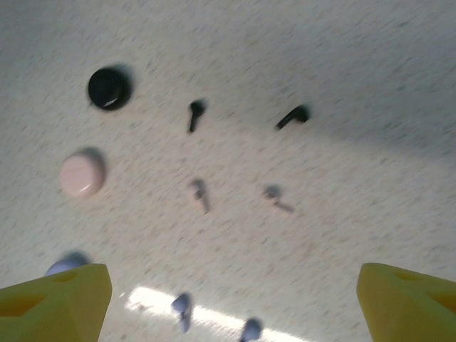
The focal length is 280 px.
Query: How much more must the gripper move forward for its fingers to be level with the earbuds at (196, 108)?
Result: 21.6 centimetres.
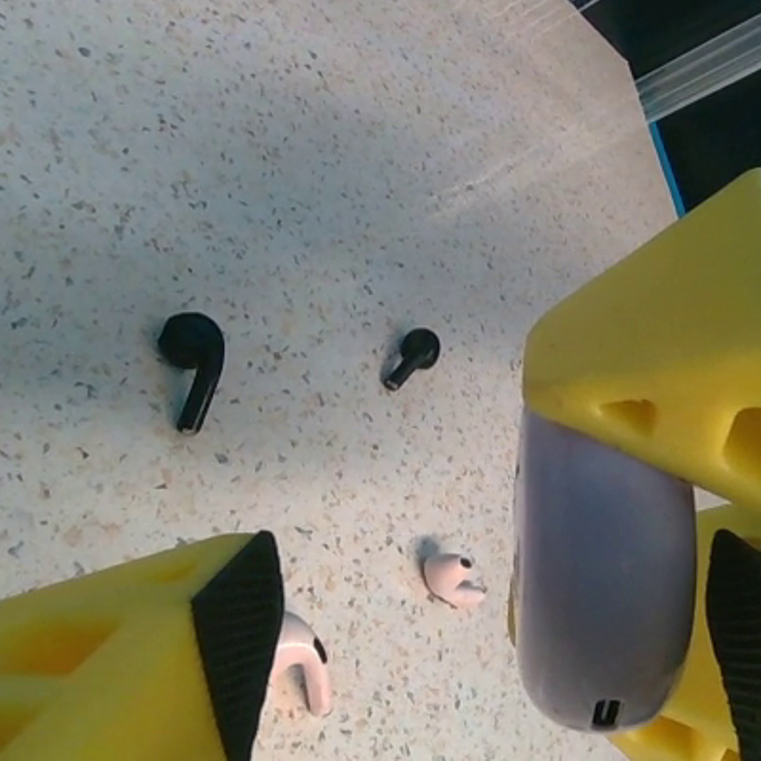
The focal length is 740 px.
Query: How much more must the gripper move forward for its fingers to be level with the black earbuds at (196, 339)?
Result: 10.4 centimetres.
